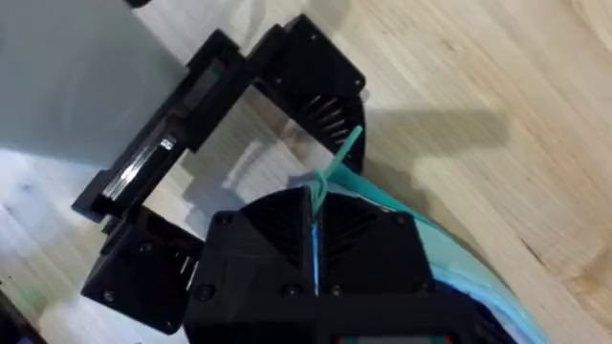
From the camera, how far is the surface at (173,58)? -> about 140 mm
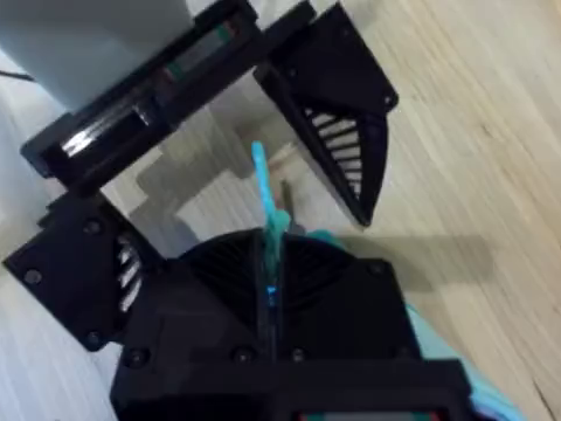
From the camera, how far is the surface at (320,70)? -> about 184 mm
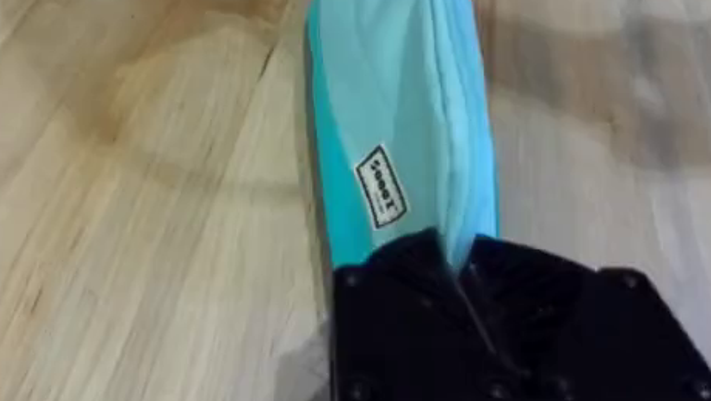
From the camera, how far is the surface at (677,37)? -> about 415 mm
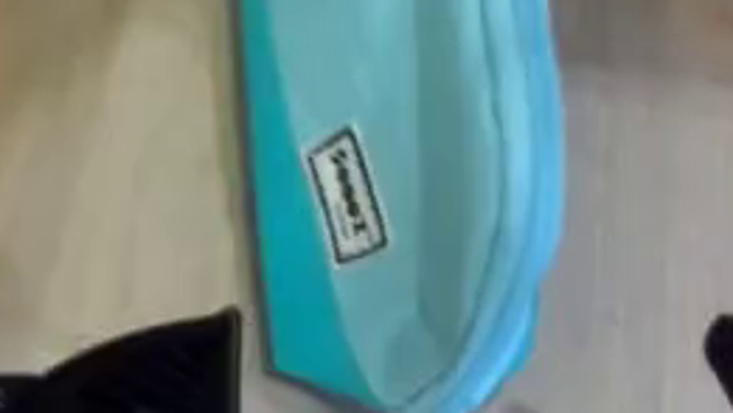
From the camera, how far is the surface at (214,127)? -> about 311 mm
